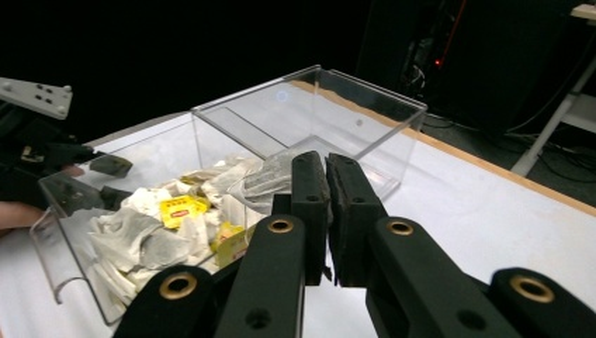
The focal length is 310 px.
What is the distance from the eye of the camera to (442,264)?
61 millimetres

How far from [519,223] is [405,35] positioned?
1.239 m

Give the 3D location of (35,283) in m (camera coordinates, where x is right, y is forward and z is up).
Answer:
(-0.223, 0.259, -0.097)

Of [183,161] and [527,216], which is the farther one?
[527,216]

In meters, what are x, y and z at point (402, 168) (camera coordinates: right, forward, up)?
(0.123, 0.354, 0.002)

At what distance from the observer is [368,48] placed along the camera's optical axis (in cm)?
145.6

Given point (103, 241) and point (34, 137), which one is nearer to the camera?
point (103, 241)

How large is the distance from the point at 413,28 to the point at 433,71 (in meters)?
0.489

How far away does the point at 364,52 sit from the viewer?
1.475 metres

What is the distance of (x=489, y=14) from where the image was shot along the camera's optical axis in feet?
4.766

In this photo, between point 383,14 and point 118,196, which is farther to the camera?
point 383,14

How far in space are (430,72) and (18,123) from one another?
1863mm

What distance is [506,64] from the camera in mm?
1392

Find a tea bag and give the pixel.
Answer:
(269,178)

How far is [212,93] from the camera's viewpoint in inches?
42.78

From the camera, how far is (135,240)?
0.224 m

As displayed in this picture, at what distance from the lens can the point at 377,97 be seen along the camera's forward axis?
0.346m

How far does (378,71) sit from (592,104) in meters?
0.947
